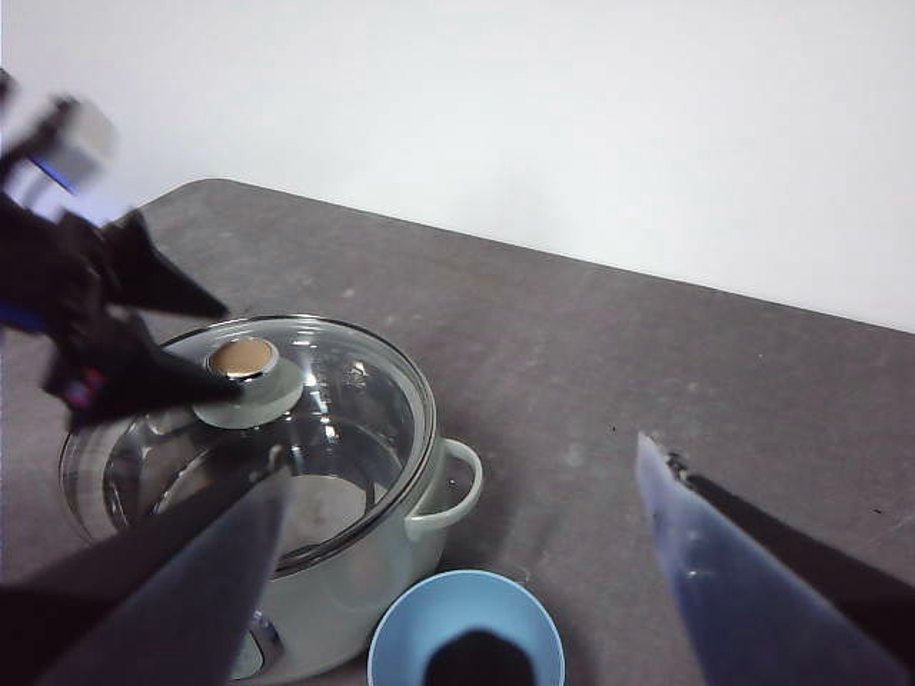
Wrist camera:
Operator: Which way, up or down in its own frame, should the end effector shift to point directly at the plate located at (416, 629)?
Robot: Shift down.
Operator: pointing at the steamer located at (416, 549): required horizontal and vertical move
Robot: Jog 3.3 cm left and 20.5 cm down.
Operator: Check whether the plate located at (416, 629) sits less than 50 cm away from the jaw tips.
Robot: yes
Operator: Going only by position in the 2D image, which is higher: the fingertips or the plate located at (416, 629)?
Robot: The fingertips are higher in the 2D image.
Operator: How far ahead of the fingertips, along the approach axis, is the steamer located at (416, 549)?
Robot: Around 22.6 cm to go.
